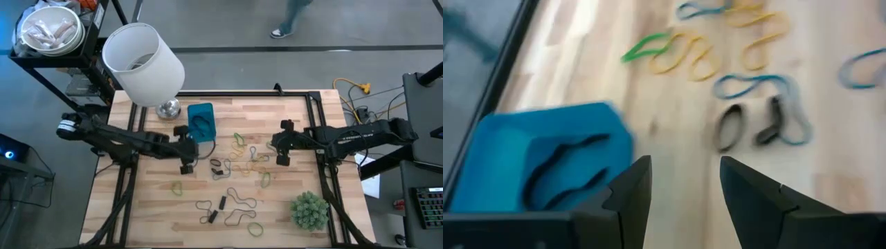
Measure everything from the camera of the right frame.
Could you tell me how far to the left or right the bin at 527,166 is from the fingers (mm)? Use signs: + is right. -203
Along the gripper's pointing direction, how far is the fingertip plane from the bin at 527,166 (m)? 0.172
